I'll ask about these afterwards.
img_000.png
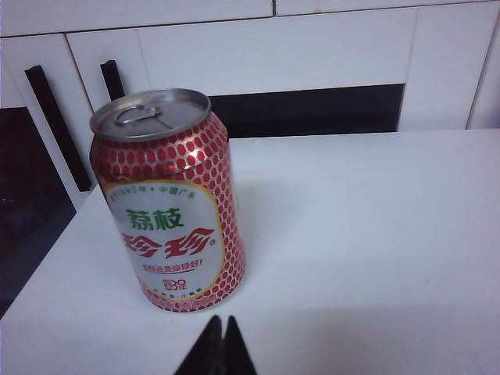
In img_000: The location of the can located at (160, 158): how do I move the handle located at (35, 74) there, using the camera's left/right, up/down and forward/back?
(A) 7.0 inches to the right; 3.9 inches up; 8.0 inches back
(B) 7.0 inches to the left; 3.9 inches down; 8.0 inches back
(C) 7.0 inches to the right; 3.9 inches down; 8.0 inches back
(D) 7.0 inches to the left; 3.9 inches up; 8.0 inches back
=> (C)
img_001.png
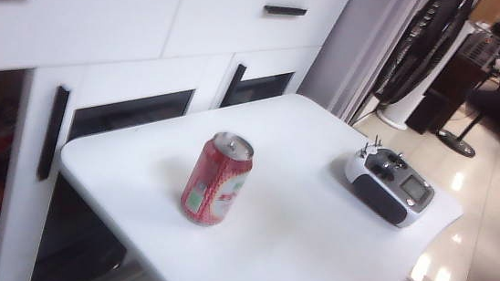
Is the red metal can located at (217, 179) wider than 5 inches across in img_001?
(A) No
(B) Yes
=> (A)
